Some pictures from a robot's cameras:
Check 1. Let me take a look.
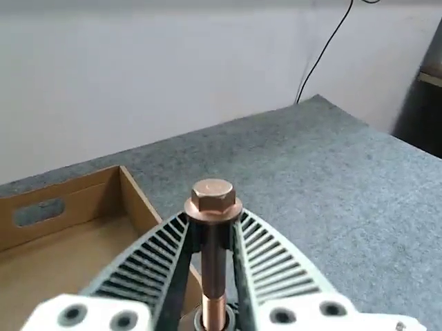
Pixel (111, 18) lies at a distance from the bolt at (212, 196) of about 43.5 cm.
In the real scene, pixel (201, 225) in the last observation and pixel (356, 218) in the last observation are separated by 39.2 cm, point to point.
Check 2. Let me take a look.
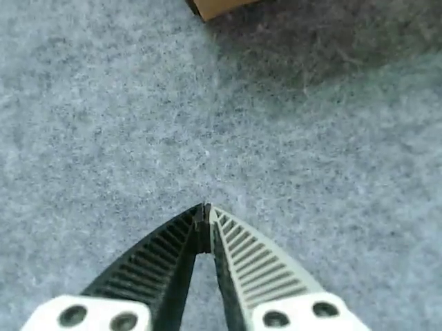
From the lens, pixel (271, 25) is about 12.4 cm away.
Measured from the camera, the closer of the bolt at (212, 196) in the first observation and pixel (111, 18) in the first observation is the bolt at (212, 196) in the first observation.
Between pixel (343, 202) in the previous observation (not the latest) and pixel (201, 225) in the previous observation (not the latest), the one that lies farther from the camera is pixel (343, 202) in the previous observation (not the latest).
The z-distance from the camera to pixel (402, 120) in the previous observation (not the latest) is 119.7 cm.
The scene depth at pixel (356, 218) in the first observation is 44.6 cm.
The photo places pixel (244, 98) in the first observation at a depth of 68.0 cm.
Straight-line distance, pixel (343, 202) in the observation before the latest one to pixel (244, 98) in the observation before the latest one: 31.4 cm.
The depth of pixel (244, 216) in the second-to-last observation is 11.9 cm.
